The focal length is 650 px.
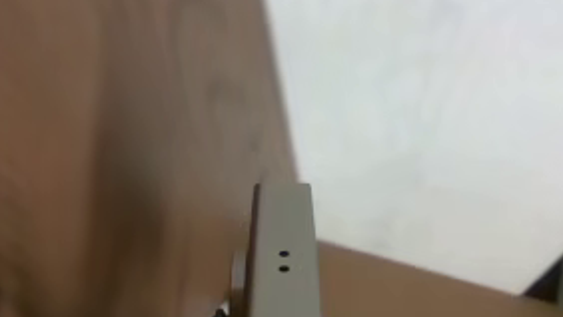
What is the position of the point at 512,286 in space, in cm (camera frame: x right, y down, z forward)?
(36.1, 19.9, 101.8)

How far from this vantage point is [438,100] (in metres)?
0.594

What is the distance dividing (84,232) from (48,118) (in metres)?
0.083

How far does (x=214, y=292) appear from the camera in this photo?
2.128ft

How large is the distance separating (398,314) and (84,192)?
79.8 cm

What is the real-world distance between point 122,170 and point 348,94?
320mm

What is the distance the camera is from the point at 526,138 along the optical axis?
1.984 ft

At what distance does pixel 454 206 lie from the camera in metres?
0.807

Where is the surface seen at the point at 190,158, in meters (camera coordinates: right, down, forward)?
(-0.066, 0.000, 0.473)

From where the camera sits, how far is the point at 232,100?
20.96 inches

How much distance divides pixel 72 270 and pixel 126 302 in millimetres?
94

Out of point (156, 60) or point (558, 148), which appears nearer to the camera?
point (156, 60)

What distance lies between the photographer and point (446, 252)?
97.5 centimetres

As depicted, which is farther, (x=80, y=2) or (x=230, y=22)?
(x=230, y=22)

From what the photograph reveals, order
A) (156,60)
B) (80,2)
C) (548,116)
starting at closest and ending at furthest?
(80,2), (156,60), (548,116)

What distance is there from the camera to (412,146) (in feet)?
2.286

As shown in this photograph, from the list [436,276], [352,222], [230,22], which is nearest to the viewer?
[230,22]

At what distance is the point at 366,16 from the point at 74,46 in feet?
0.929

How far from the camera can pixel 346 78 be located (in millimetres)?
616

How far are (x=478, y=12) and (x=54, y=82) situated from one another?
31.1cm

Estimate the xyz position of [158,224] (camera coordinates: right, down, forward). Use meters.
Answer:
(-0.084, 0.045, 0.452)

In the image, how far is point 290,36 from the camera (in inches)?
22.93
